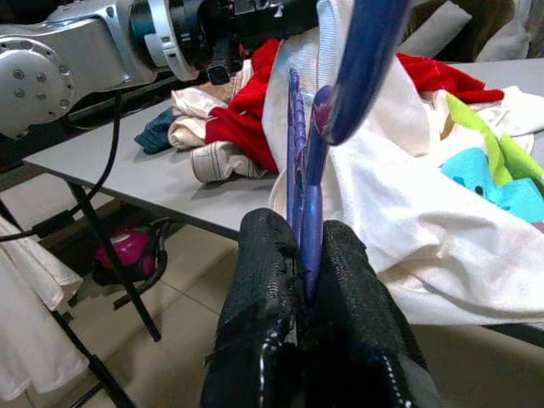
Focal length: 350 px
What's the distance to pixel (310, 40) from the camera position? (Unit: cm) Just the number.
24
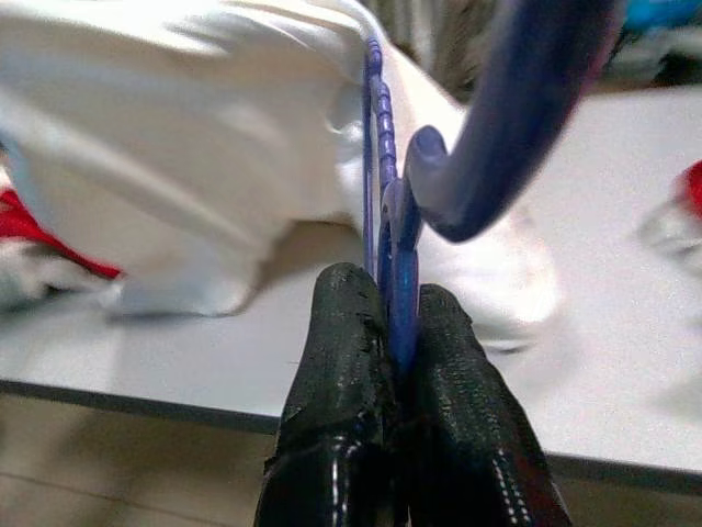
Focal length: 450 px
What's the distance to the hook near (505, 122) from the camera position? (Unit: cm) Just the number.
4
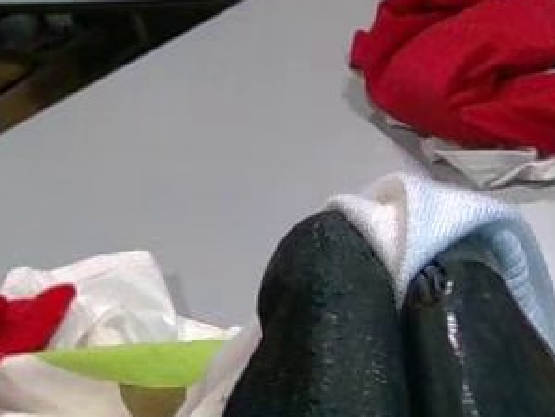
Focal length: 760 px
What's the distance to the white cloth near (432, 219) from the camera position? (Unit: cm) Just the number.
8
